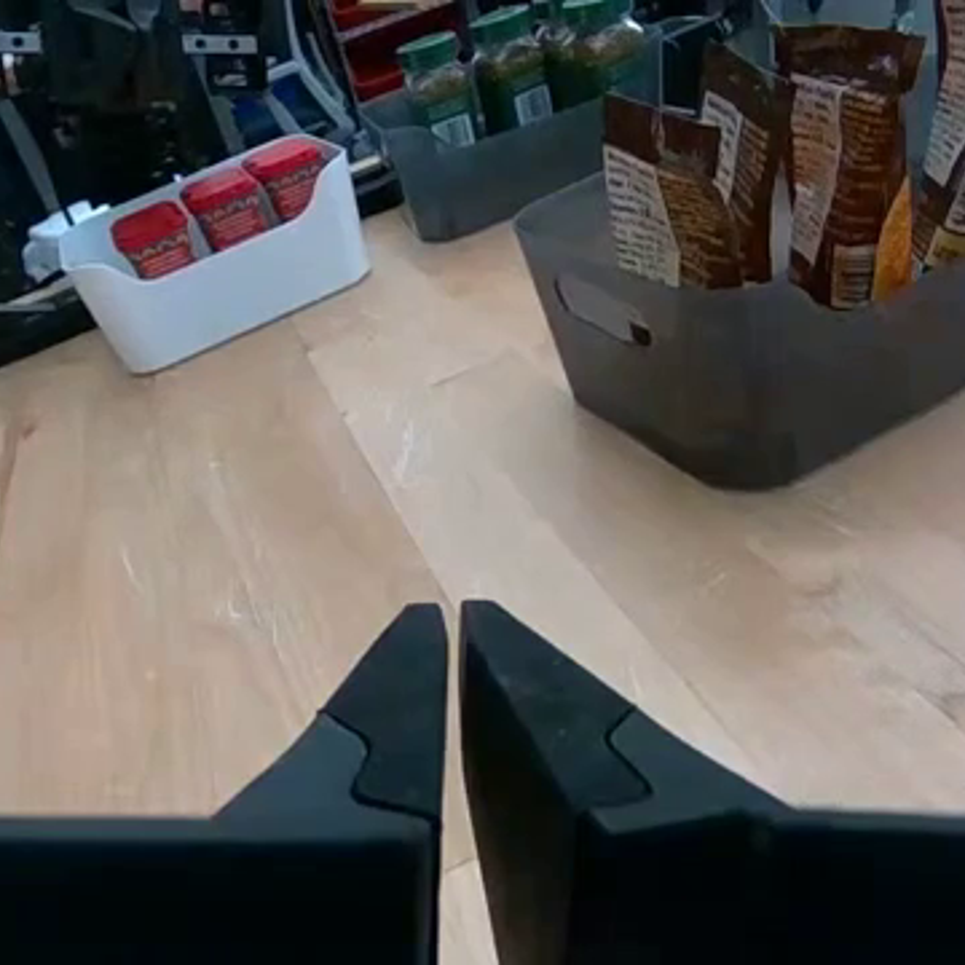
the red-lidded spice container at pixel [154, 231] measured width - 2 inches
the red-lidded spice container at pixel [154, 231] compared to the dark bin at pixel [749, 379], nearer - the dark bin
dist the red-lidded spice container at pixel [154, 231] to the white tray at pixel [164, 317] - 2 inches
